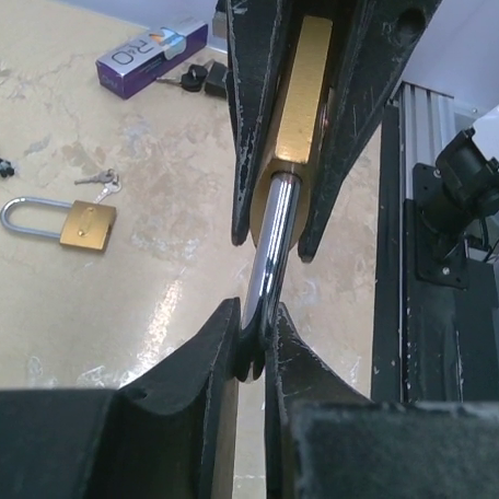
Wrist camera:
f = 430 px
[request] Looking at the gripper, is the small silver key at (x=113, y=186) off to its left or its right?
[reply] left
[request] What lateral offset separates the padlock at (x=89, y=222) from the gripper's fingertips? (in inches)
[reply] left: 7.7 in
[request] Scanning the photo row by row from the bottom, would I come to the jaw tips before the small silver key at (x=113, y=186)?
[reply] yep
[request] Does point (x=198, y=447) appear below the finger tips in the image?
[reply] yep
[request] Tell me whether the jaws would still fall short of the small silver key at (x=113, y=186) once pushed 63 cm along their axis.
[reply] nope
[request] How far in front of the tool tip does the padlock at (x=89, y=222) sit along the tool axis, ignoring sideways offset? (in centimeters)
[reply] 24.4 cm
